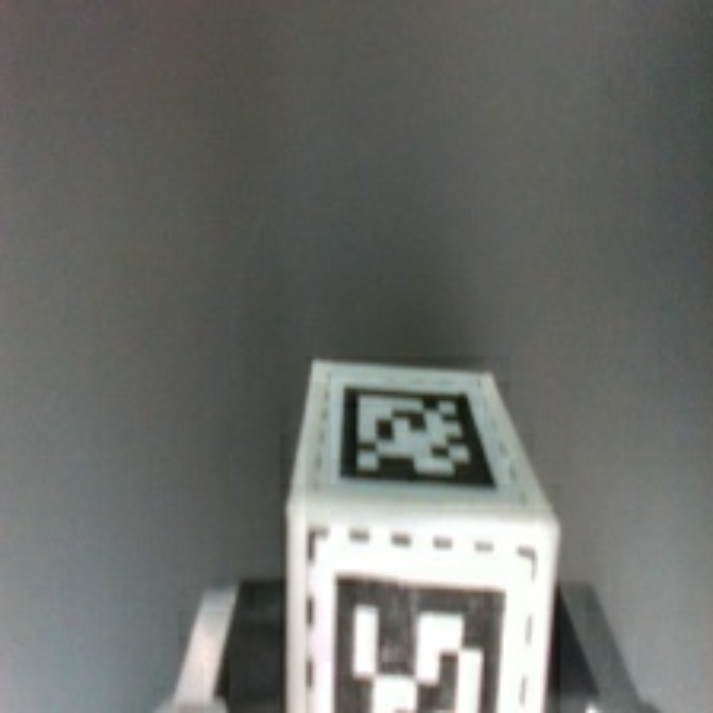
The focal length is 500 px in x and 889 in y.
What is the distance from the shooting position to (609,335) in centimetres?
13.9

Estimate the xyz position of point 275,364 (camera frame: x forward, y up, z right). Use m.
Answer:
(0.139, -0.002, -0.024)

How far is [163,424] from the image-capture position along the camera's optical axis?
14.1cm

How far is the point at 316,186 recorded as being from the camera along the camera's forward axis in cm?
13.1

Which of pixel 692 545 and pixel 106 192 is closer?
pixel 106 192

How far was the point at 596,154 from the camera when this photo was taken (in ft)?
0.429

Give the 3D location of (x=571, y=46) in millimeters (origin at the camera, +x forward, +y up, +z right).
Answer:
(126, 43, 52)

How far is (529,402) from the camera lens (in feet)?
0.467

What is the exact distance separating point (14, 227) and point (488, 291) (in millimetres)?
125

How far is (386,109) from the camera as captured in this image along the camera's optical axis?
12.8 centimetres

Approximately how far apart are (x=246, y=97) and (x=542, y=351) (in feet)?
0.289

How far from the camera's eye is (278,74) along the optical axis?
0.413 feet

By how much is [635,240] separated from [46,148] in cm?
15.4

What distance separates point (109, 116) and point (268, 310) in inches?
1.87

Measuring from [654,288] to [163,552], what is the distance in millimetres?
144

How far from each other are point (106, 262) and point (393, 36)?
82mm

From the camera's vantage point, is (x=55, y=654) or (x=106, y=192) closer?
(x=106, y=192)

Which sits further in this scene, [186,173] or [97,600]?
[97,600]

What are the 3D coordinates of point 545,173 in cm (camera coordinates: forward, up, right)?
(13.1, 2.6, 4.8)

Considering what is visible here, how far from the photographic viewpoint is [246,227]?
132mm

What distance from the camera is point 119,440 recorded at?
142 mm
